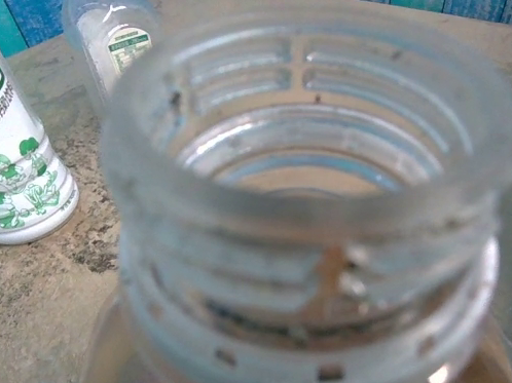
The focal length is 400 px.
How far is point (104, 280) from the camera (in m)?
0.237
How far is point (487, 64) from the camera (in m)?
0.431
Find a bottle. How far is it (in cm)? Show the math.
Pixel: (111, 24)
Endpoints: (74, 50), (158, 16)
Apparent size = √((158 − 74)² + (50 − 16)²) = 91 px
Real size ≈ 6.4 cm
Depth = focal length × real size / apparent size = 400 × 6.4 / 91 = 28.1 cm
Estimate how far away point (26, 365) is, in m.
0.202
